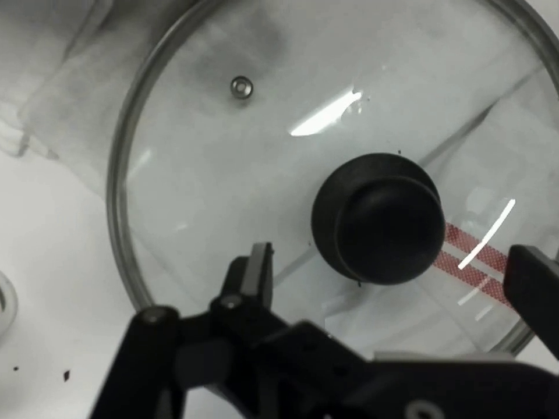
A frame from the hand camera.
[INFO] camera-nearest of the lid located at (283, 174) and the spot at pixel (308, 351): The spot at pixel (308, 351).
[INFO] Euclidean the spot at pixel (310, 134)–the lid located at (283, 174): 26 millimetres.
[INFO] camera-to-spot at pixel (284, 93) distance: 221 millimetres.
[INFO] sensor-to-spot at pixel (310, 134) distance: 225 millimetres.
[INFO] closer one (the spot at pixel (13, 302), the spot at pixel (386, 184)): The spot at pixel (386, 184).
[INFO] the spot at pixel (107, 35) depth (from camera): 215 millimetres.
